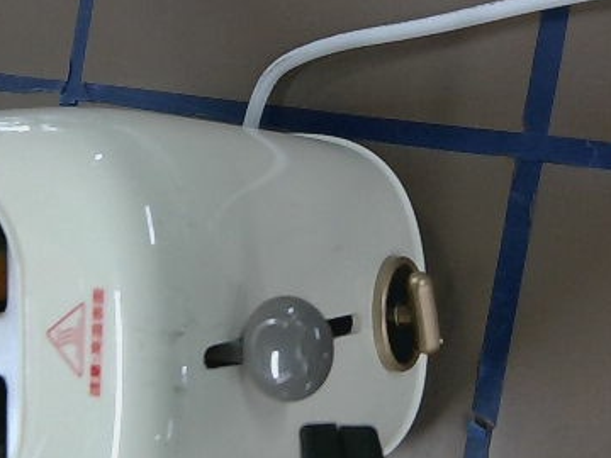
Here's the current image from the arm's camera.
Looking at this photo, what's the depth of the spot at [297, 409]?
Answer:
8.5 in
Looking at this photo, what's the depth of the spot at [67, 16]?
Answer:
16.2 in
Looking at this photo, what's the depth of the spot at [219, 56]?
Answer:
14.2 in
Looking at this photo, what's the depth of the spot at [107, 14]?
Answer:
15.6 in
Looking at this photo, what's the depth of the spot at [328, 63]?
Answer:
13.1 in
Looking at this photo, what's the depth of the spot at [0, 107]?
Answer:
17.2 in
